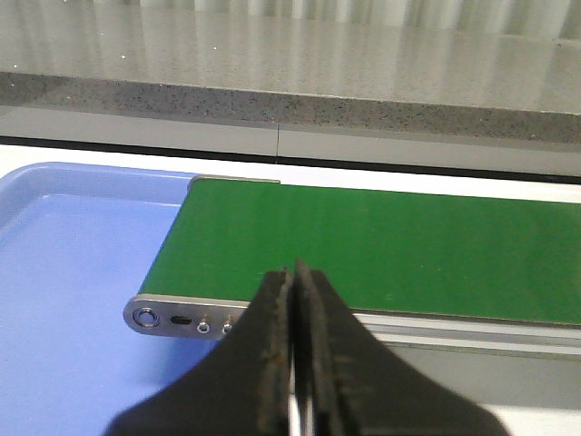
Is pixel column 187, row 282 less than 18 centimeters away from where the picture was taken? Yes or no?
No

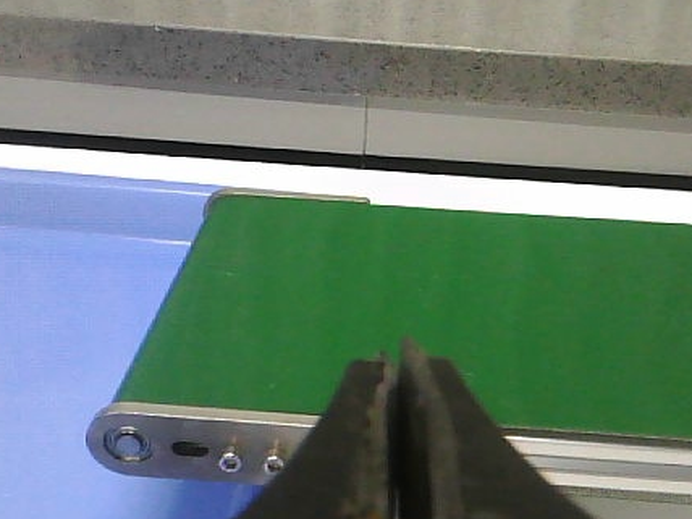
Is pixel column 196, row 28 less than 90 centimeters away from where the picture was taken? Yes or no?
Yes

